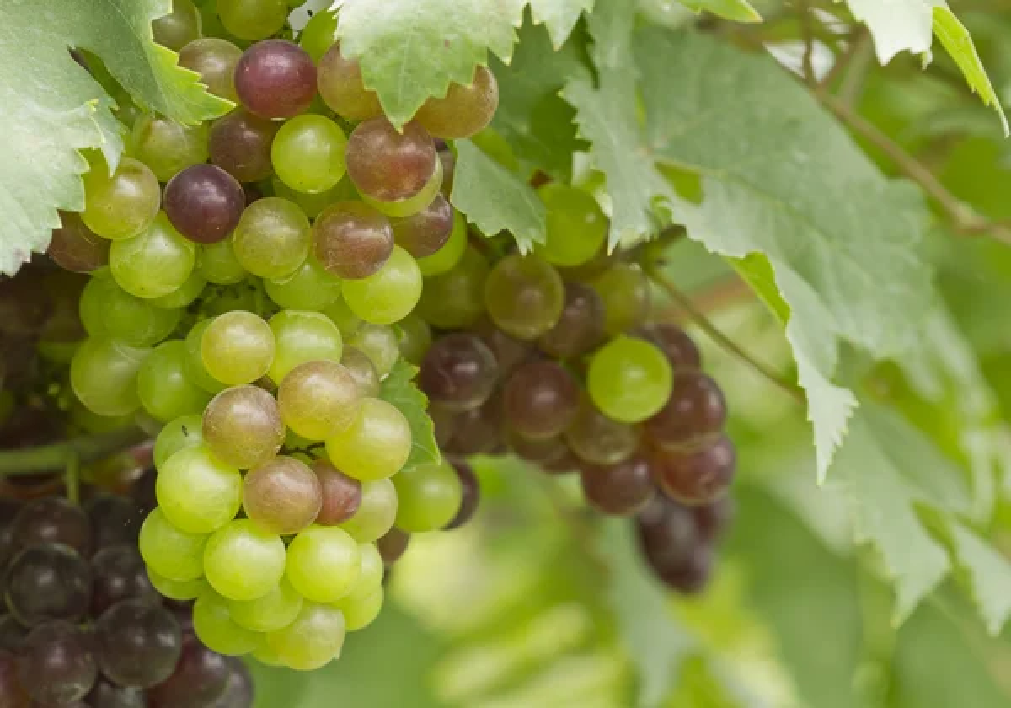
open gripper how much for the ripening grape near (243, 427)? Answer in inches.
0.7in, roughly.
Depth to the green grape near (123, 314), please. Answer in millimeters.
Approximately 434mm.
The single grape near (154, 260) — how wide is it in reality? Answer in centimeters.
About 1.8cm.
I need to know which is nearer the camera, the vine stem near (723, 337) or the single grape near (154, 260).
Closer: the single grape
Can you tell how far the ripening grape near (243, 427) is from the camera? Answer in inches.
Maybe 16.0in.
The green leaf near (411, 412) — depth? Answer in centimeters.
I'd say 44.4cm.
